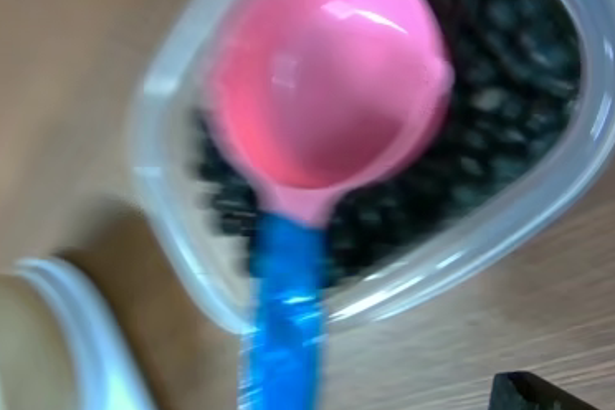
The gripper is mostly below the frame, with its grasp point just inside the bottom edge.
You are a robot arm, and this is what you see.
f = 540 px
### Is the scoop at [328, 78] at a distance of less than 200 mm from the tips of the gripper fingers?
yes

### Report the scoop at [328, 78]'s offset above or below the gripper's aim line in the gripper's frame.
up: 32 mm

